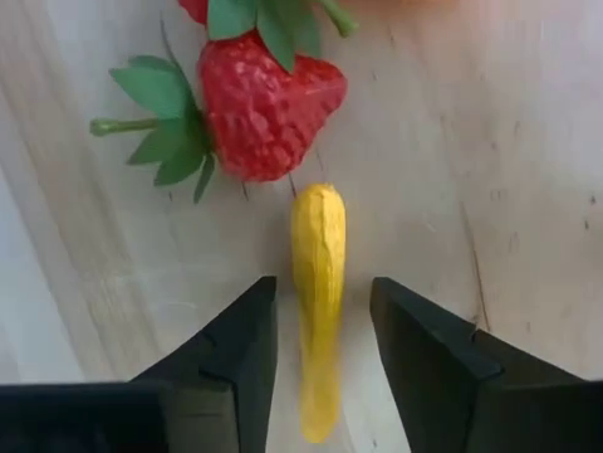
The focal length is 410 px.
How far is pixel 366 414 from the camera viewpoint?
11.6 cm

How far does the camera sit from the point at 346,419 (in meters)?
0.116

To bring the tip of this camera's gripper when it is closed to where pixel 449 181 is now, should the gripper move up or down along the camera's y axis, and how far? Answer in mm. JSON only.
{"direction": "up", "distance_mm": 29}

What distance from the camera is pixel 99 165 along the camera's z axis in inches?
4.29

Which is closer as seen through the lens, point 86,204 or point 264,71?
point 264,71

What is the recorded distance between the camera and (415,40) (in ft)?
0.332

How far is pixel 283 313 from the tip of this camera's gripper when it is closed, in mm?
16

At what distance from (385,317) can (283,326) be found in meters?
0.030

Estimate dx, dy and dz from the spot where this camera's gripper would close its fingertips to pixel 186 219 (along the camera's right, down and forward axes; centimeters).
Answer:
(-4.0, -2.0, 0.1)

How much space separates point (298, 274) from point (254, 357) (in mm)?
37

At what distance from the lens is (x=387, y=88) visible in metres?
0.103

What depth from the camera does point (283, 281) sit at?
0.366 feet

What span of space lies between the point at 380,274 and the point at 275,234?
0.098 feet

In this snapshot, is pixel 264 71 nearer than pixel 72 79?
Yes

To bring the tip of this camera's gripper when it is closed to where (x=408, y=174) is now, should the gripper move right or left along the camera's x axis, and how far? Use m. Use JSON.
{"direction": "right", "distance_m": 0.019}

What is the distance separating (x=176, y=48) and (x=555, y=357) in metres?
0.130

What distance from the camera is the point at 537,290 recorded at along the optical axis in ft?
0.356

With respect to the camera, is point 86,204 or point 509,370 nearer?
point 509,370

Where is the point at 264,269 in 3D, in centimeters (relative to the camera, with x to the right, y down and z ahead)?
(-1.0, 1.2, 11.1)

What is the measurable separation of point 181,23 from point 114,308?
79mm

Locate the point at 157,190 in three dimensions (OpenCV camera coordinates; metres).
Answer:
(-0.039, -0.010, 0.109)

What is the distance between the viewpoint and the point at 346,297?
0.111 metres

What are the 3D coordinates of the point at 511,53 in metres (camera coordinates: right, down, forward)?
(0.052, -0.043, 0.101)

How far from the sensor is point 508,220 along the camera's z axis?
10.6cm

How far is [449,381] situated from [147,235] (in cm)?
8.3
